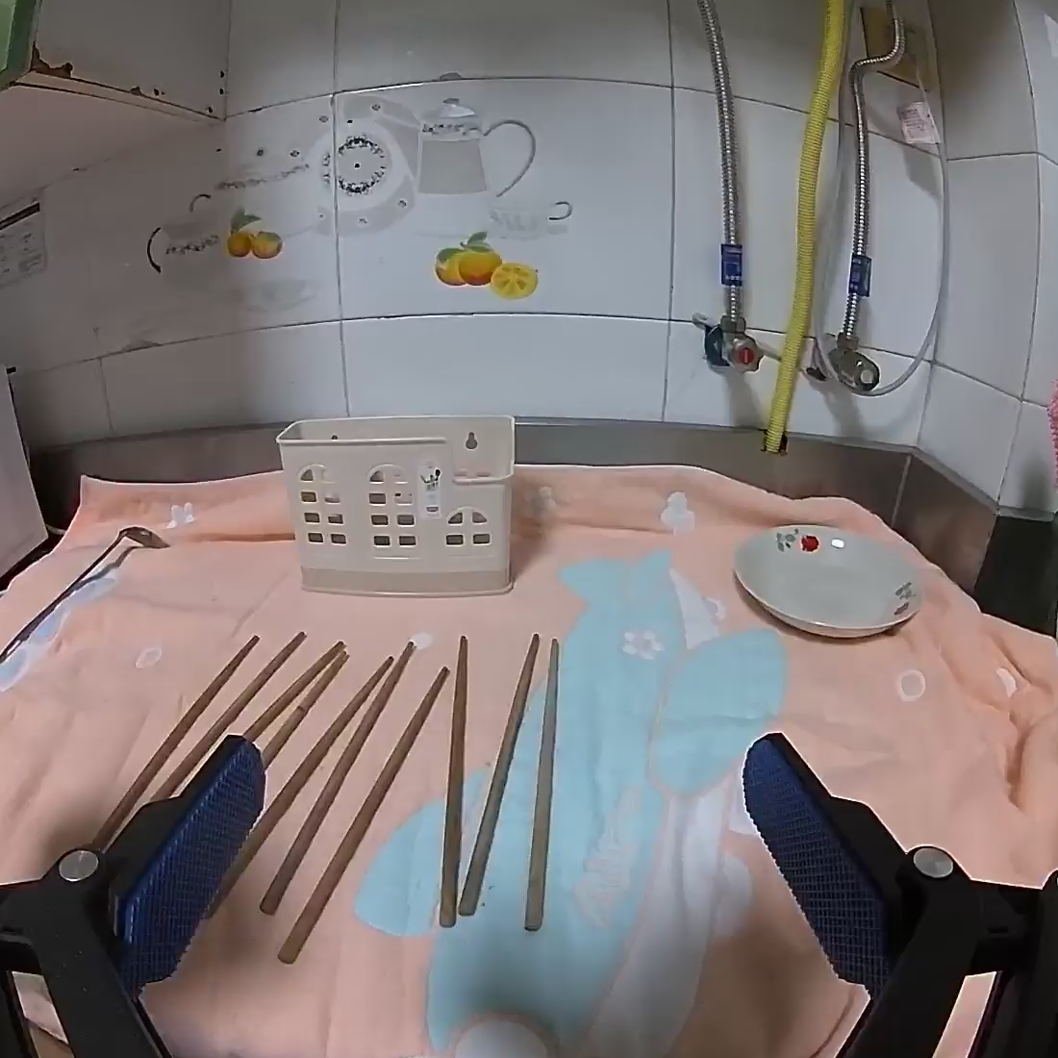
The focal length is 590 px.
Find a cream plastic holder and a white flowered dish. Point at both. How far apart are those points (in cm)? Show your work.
Cream plastic holder: at (401, 508), depth ≈ 47.5 cm
White flowered dish: at (828, 582), depth ≈ 50.5 cm
Difference in the image plane ≈ 39.9 cm
Depth difference = 50.5 - 47.5 = 3.0 cm
Total distance = sqrt(difference in the image plane^2 + depth difference^2) = sqrt(39.9^2 + 3.0^2) = 40.0 cm
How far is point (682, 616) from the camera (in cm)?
48.4
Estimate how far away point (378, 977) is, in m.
0.225
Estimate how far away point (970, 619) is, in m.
0.375
